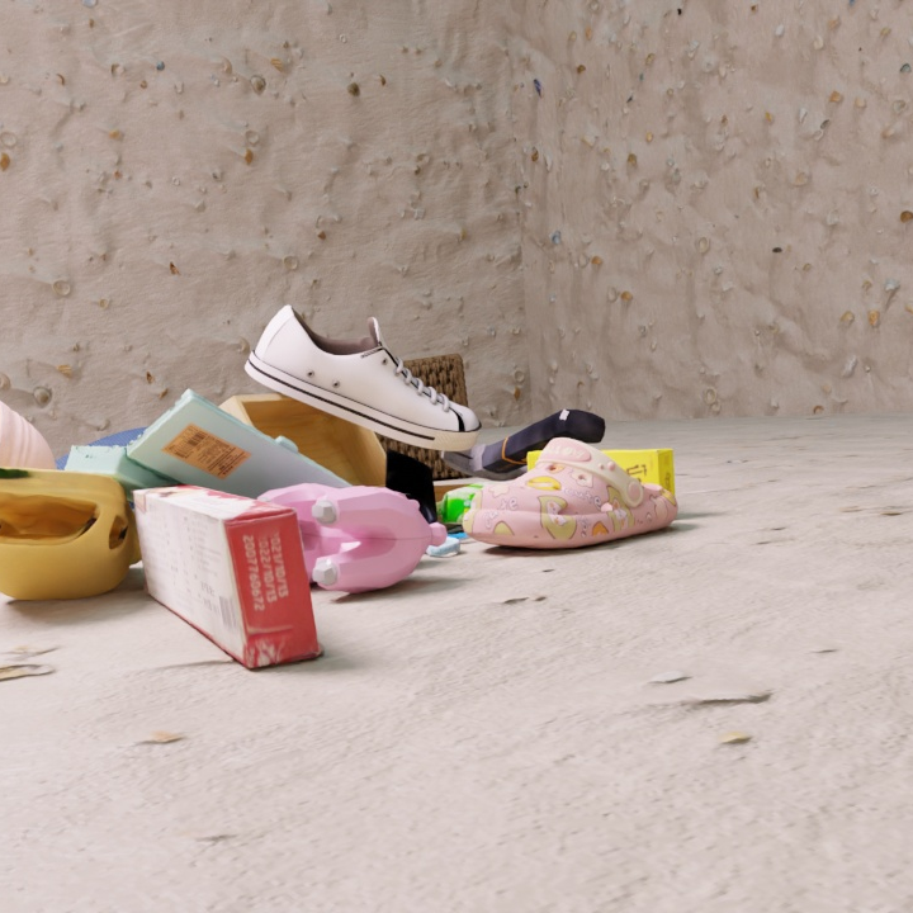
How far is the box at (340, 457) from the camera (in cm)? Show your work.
Edges: (243, 394), (433, 504)
Real size across the view ≈ 21.5 cm
Size in the image = √((433 - 243)² + (504 - 394)²) = 220 px
Focal length ≈ 1160 px
Distance from the camera = focal length × real size / size in the image = 1160 × 21.5 / 220 = 113.4 cm
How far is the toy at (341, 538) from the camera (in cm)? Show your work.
Edges: (258, 497), (446, 539)
Real size across the view ≈ 13.0 cm
Size in the image = √((446 - 258)² + (539 - 497)²) = 193 px
Distance from the camera = focal length × real size / size in the image = 1160 × 13.0 / 193 = 78.1 cm
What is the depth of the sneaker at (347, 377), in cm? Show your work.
Edges: (259, 337), (480, 426)
Real size across the view ≈ 23.8 cm
Size in the image = √((480 - 259)² + (426 - 337)²) = 238 px
Distance from the camera = focal length × real size / size in the image = 1160 × 23.8 / 238 = 116.0 cm
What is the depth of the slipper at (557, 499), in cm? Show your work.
Edges: (466, 512), (678, 512)
Real size across the view ≈ 16.4 cm
Size in the image = 678 - 466 = 212 px
Distance from the camera = focal length × real size / size in the image = 1160 × 16.4 / 212 = 89.7 cm
